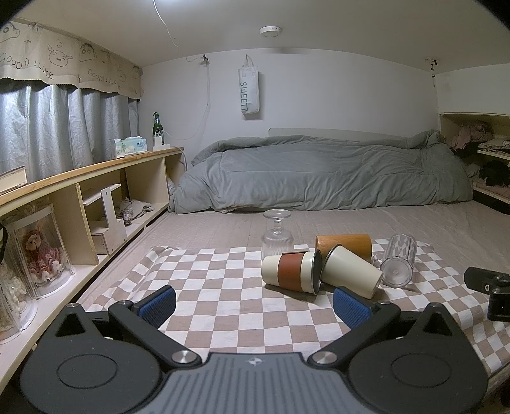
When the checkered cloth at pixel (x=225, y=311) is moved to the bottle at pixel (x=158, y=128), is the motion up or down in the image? up
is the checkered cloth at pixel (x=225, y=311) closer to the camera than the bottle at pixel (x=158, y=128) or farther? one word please closer
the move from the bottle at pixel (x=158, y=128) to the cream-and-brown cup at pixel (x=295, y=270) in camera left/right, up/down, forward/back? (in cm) 69.7 centimetres right; 73.9 centimetres down; 93.4 centimetres back
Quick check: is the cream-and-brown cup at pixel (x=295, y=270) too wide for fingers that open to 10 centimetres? no
